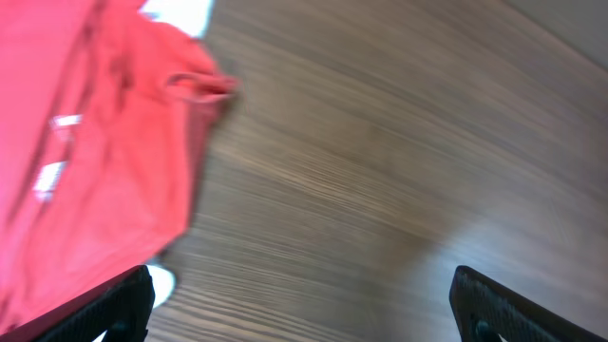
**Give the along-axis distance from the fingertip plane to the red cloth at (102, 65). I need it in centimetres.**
~19 cm

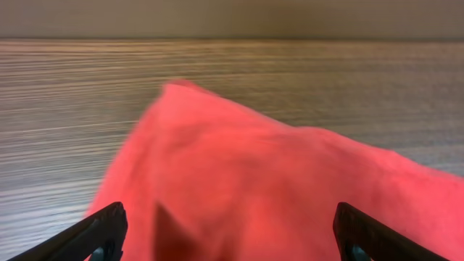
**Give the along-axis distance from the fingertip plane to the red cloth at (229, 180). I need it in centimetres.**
~4 cm

